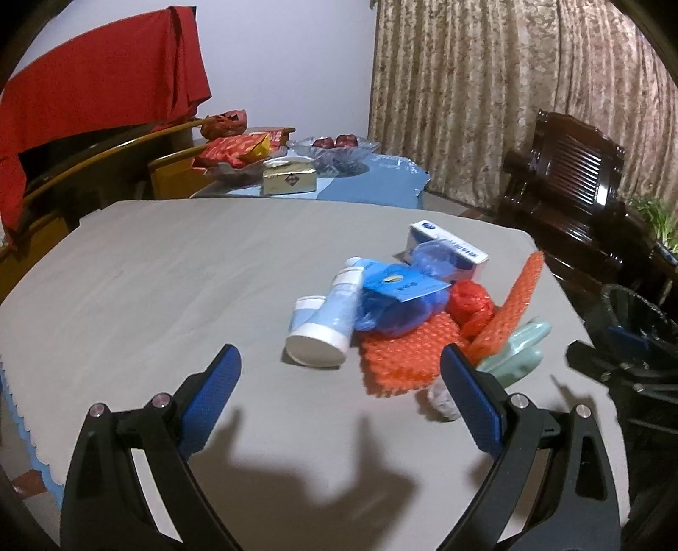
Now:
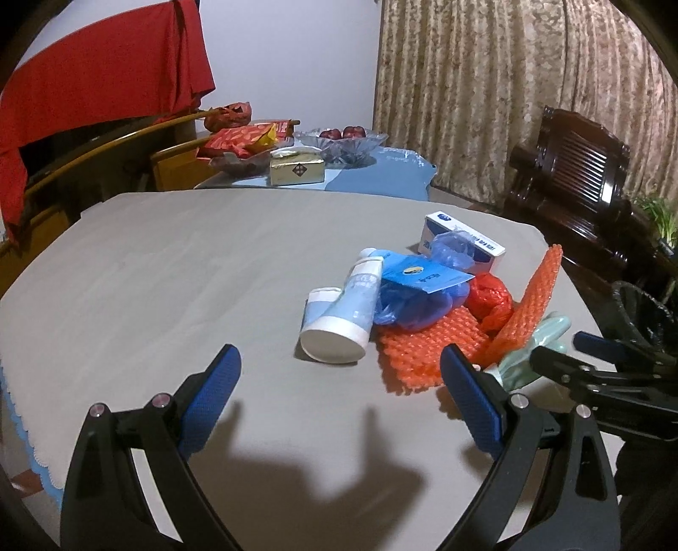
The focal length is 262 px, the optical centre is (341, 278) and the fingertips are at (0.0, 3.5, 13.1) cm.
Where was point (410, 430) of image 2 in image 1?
[400, 433]
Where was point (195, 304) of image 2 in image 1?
[190, 308]
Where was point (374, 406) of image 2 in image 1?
[367, 411]
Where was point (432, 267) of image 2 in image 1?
[411, 276]
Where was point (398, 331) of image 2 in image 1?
[378, 336]
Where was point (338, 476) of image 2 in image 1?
[332, 479]
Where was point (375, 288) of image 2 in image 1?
[355, 296]
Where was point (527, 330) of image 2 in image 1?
[502, 336]
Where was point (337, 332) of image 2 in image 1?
[318, 338]
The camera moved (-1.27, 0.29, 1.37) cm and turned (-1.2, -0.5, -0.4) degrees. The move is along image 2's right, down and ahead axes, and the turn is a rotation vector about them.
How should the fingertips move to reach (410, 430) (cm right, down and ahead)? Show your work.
Match in image 1: (400, 433)
Lens distortion: too large to triangulate
Estimated depth ~ 15.9 cm
Right of the camera ~ 4.9 cm
Down from the camera ~ 10.8 cm
From the fingertips = (right, down, depth) - fingertips = (4.9, 10.8, 15.9) - (0.0, 3.5, 13.1) = (4.9, 7.3, 2.8) cm
Between the fingers? no
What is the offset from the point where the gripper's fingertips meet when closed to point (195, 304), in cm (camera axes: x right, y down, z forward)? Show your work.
Match in image 1: (190, 308)
Lens distortion: too large to triangulate
Estimated depth ~ 25.1 cm
Right of the camera ~ -16.0 cm
Down from the camera ~ 2.8 cm
From the fingertips = (right, down, depth) - fingertips = (-16.0, 2.8, 25.1) - (0.0, 3.5, 13.1) = (-16.0, -0.7, 12.0) cm
Between the fingers? no
